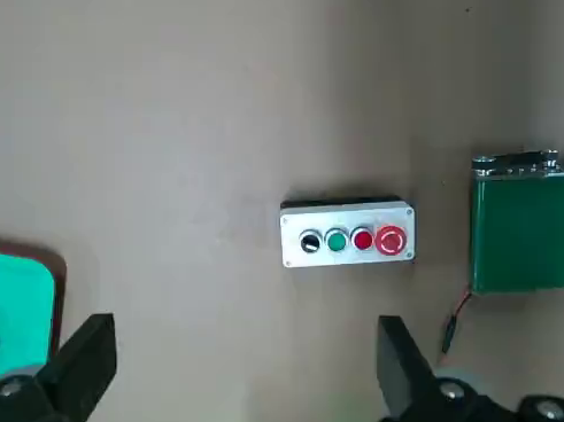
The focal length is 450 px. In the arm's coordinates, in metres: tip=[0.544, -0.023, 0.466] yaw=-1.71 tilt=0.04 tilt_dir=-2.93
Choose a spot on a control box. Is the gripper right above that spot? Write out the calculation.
Control box: pixel (361, 232)
Where the gripper would land: (267, 158)
Error right in the picture ≈ 0.117 m
Error up in the picture ≈ -0.086 m
Picture right, in the arm's axes = (cos(yaw), sin(yaw)) = (cos(-1.71), sin(-1.71)) = (-0.139, -0.990)
Picture up, in the arm's axes = (-sin(yaw), cos(yaw)) = (0.990, -0.139)
Move = error right × picture right + error up × picture up = 0.117 × (-0.139, -0.990) + (-0.086) × (0.990, -0.139) = (-0.101, -0.104) m
Goal = tip + move = (0.544, -0.023) + (-0.101, -0.104) = (0.443, -0.127) m
Length of the move = √((-0.101)² + (-0.104)²) = 0.145 m
Lined up (within 0.02 m)? 0.145 ≥ 0.02, so no
